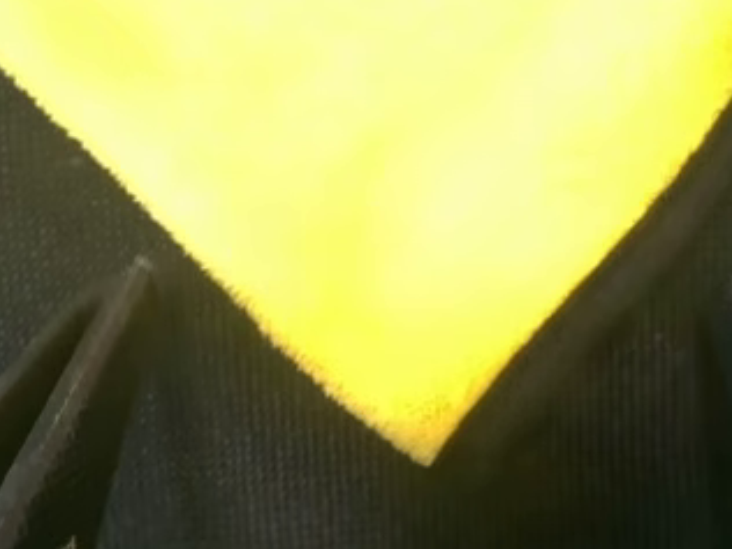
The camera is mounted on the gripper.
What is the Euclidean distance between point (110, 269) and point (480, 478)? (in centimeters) 7.3 centimeters
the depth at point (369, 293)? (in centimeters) 12.5 centimeters
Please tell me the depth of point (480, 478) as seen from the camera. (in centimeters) 12.8 centimeters
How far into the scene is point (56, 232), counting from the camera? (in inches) 5.1 inches
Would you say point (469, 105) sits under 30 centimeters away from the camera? yes
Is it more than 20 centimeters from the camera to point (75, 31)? no
